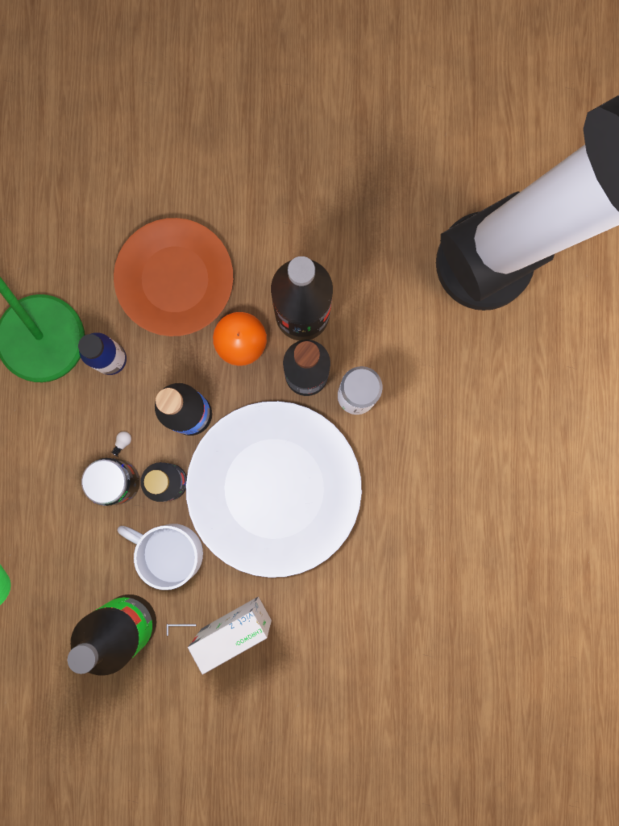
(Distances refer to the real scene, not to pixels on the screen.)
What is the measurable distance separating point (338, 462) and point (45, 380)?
16.47 inches

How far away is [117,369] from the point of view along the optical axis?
55.67 inches

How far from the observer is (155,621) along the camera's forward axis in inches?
55.61

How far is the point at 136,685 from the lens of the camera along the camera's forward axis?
1413 millimetres

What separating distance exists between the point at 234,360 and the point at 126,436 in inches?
7.16

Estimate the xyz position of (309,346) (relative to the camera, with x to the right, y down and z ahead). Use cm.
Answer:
(0.0, -7.8, 121.2)

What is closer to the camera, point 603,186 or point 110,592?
point 603,186

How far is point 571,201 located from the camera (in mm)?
921

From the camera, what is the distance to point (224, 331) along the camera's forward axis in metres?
1.382

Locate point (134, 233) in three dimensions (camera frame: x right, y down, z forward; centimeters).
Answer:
(-24.3, -24.8, 143.4)

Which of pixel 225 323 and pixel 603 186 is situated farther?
pixel 225 323

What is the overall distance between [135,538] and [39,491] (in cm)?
17.0

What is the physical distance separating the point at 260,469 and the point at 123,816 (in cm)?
50.4

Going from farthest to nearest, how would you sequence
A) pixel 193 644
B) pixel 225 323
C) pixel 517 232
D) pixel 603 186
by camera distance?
pixel 225 323 → pixel 193 644 → pixel 517 232 → pixel 603 186

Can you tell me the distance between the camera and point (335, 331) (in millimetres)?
1446

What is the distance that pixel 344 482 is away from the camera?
1.418m

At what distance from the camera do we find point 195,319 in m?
1.433

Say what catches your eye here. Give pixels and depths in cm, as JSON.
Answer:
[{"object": "bottle", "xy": [111, 636], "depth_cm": 119.8}]
